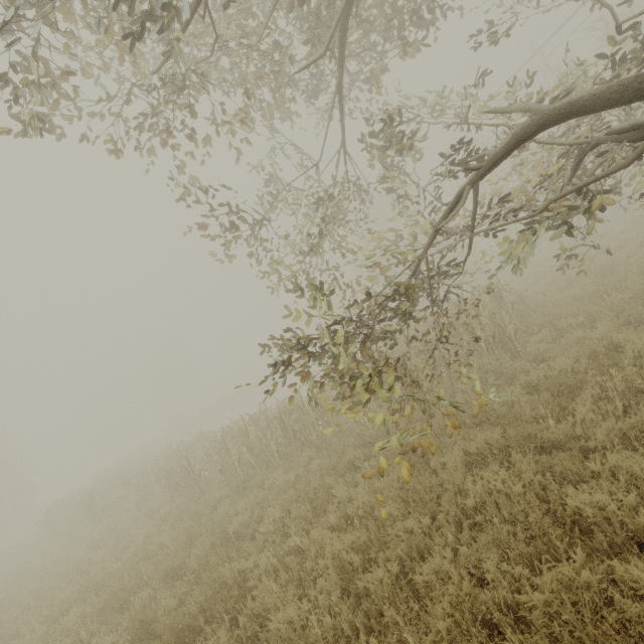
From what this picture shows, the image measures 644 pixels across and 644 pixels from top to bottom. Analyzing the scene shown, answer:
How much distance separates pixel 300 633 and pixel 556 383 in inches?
210

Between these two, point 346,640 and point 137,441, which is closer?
point 346,640

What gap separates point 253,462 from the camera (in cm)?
944

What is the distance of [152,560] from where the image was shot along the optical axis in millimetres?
8070

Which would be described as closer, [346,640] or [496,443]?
[346,640]

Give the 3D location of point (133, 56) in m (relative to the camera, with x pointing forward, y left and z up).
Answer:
(4.05, 2.37, 3.34)

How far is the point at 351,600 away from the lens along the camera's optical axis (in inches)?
151

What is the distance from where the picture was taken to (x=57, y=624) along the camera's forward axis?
22.0ft

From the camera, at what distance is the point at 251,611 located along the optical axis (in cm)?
454

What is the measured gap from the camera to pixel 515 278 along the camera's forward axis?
58.3ft

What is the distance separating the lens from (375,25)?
7.30 m

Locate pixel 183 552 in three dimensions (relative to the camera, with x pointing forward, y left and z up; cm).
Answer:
(718, 309, -515)

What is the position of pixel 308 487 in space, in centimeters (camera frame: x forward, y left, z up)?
(682, 29, -351)

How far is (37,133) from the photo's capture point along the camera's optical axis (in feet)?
15.6

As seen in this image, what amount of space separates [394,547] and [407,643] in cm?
109

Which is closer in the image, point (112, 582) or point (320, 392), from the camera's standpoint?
point (320, 392)

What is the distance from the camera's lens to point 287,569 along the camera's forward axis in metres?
5.09

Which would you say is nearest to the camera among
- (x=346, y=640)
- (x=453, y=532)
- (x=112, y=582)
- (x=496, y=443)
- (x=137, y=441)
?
(x=346, y=640)

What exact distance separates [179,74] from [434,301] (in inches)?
210

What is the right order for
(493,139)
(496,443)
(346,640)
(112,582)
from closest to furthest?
1. (346,640)
2. (496,443)
3. (112,582)
4. (493,139)
